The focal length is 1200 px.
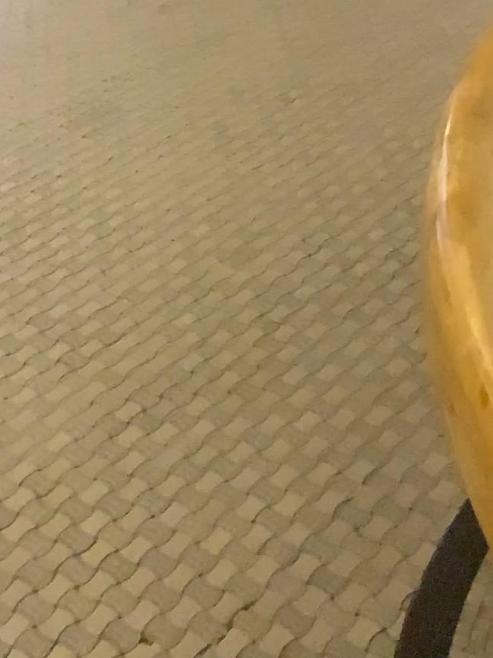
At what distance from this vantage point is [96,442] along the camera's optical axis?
6.14 ft

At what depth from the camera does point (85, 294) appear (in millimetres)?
2167

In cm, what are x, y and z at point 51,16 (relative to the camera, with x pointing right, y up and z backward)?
(-53, 84, -317)

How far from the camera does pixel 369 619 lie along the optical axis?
162 centimetres

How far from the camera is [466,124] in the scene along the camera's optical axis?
1.02m

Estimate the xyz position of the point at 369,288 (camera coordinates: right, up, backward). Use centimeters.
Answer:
(22, 7, -219)

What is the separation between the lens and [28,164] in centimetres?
254

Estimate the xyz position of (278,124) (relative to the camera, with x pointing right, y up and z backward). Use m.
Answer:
(0.07, 0.46, -2.68)

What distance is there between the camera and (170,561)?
1.69 m

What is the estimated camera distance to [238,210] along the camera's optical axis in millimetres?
2393

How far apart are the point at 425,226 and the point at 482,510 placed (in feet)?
0.86

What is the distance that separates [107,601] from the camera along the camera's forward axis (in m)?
1.63

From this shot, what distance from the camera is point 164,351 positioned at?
2.04 m
